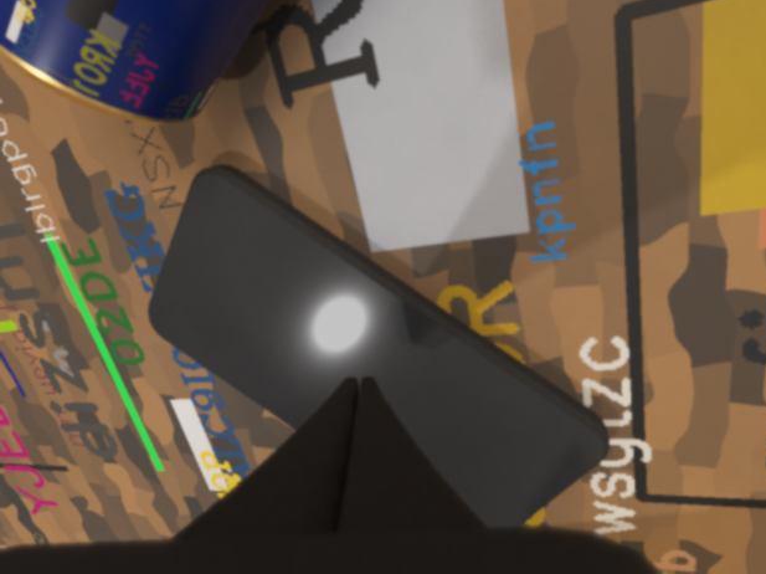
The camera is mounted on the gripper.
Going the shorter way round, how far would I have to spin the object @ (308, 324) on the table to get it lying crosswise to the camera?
Roughly 31°.
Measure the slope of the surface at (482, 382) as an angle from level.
Roughly 0°.
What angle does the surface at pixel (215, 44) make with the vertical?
Roughly 5°.
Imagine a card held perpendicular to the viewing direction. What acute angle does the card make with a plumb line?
Roughly 61°.
